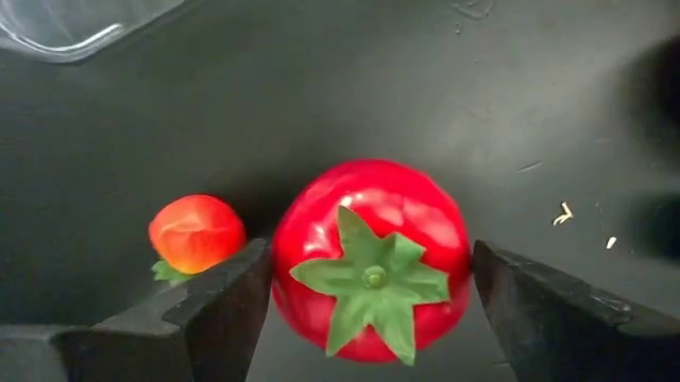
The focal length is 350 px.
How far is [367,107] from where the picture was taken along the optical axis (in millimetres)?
152

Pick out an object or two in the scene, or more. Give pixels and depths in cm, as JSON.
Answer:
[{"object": "red tomato", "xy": [371, 260], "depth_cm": 9.4}]

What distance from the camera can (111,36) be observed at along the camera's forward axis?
0.461 ft

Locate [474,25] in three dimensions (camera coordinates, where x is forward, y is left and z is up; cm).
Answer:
(15.2, -5.8, 7.5)

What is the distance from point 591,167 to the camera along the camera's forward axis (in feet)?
0.537

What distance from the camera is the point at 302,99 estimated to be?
0.150m

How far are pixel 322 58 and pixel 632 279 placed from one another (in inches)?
7.39

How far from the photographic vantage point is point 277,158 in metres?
0.152

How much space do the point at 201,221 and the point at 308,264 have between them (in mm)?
52

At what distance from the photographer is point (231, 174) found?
151 mm

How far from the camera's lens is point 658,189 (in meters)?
0.168

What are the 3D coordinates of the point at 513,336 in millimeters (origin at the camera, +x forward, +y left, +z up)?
(85, -42, -35)

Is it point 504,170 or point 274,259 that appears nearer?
point 274,259

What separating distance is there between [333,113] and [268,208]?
0.051m

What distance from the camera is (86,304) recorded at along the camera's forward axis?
6.06 inches

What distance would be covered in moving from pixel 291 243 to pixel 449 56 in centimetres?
11.1

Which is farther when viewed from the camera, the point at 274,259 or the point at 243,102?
the point at 243,102

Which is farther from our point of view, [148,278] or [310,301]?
[148,278]
